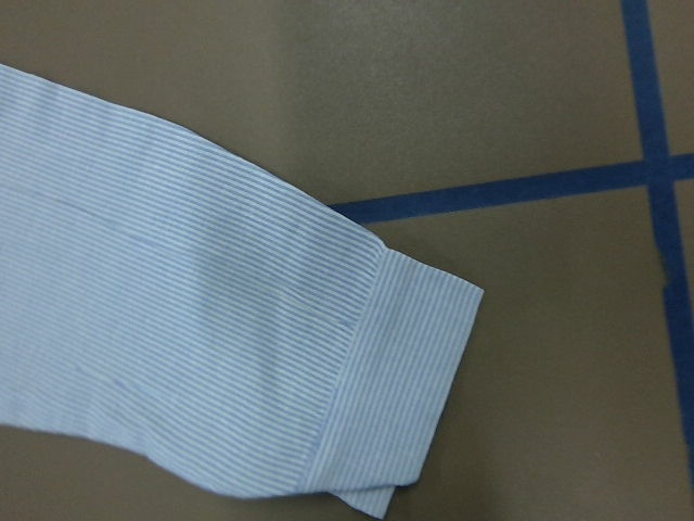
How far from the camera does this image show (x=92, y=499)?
0.749 ft

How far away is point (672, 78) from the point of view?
198 millimetres

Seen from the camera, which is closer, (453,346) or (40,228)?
(453,346)

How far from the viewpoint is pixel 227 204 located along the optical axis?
8.41 inches

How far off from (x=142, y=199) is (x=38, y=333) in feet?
0.262

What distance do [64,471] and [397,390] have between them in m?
0.159

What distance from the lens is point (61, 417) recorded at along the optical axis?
0.226 meters

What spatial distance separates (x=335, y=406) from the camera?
204mm

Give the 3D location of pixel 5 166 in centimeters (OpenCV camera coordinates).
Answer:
(-16.0, -4.3, 23.4)

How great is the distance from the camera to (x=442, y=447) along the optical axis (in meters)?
0.208

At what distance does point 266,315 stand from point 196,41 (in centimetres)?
12.6

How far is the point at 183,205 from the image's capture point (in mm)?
216

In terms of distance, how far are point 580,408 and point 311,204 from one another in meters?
0.137

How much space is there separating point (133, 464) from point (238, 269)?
102 mm

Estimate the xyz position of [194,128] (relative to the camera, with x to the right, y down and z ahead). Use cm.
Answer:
(-6.9, -5.8, 22.4)

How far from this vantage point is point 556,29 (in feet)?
0.669

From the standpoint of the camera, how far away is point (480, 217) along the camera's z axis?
20.7 cm

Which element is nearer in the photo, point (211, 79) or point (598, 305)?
point (598, 305)

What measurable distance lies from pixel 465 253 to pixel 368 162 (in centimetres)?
5.6

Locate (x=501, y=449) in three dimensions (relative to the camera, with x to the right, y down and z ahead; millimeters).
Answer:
(63, 78, 206)
